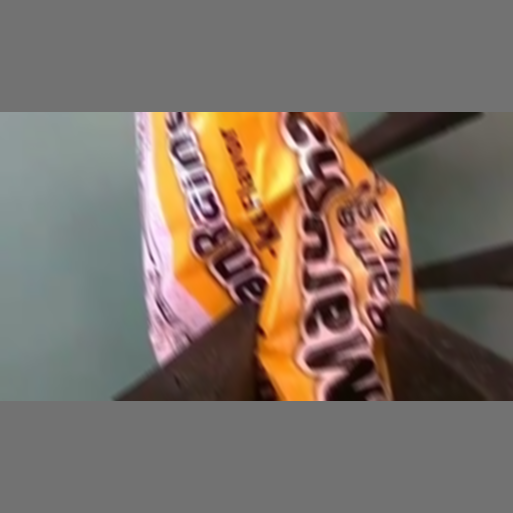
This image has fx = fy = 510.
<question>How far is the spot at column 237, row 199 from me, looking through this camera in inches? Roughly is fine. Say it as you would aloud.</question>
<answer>Four inches</answer>
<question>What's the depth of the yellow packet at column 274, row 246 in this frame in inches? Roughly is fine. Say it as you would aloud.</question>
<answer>Four inches</answer>
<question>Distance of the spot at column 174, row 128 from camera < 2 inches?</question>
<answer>No</answer>
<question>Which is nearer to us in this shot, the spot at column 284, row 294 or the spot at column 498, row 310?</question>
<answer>The spot at column 284, row 294</answer>
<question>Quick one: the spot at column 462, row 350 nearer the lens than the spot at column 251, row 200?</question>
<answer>Yes</answer>
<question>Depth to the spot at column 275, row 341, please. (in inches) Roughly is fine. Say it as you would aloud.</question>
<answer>Four inches</answer>
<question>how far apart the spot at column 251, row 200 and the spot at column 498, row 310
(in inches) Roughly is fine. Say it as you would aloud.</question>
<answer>Five inches</answer>
